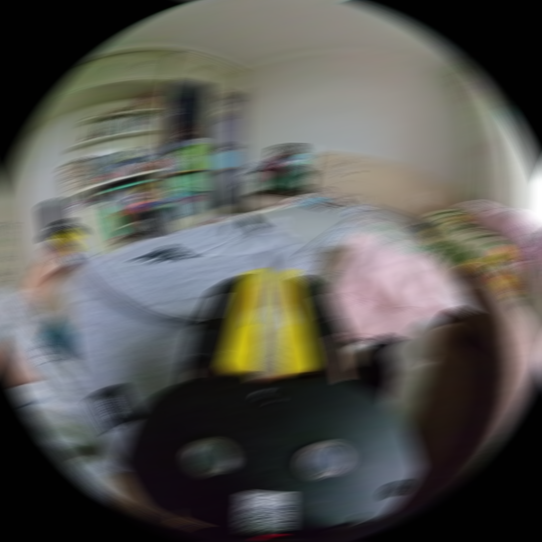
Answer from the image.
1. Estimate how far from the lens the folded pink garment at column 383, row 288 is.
approximately 32.1 cm
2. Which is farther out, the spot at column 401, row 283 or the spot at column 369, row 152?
the spot at column 369, row 152
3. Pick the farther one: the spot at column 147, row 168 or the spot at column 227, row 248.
the spot at column 147, row 168
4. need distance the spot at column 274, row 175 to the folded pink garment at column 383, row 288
approximately 233.5 cm
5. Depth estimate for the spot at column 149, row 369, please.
approximately 19.0 cm
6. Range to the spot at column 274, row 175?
approximately 210.4 cm
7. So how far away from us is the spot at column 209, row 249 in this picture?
approximately 54.8 cm
